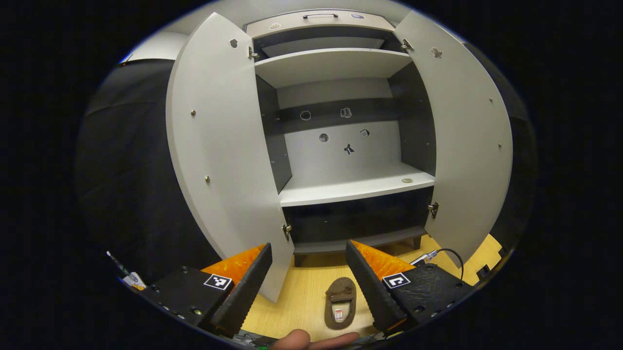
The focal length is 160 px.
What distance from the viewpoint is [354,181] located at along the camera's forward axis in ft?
1.524

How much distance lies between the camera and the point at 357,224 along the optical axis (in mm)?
497

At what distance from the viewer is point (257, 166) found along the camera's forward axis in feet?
1.035

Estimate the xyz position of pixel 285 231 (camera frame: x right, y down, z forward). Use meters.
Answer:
(-0.068, 0.164, 0.395)

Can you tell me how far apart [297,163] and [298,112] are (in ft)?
0.820

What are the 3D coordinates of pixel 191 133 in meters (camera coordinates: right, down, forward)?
(-0.145, -0.061, 0.141)

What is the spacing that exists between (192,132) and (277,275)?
35.8cm

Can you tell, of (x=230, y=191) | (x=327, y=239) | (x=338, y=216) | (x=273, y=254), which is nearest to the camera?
(x=230, y=191)

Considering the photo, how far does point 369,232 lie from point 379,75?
27.24 inches

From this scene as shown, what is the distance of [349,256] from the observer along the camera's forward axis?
12.6 centimetres

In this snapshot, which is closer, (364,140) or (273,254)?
(273,254)

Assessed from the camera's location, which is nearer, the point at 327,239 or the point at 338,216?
the point at 327,239

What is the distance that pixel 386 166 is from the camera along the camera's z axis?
586 mm

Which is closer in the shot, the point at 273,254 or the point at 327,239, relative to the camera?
the point at 273,254

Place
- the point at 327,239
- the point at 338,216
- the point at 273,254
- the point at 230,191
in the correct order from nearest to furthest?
the point at 230,191 → the point at 273,254 → the point at 327,239 → the point at 338,216

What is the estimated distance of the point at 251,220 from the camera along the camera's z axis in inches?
9.95

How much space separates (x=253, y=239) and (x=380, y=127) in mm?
636

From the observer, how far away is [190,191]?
0.444 ft

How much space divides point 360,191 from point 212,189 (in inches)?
12.78

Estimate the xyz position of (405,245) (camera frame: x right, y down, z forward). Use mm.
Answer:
(349, 284, 448)

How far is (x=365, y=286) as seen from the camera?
0.257 feet

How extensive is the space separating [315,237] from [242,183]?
335mm

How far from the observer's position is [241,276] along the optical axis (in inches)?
3.08
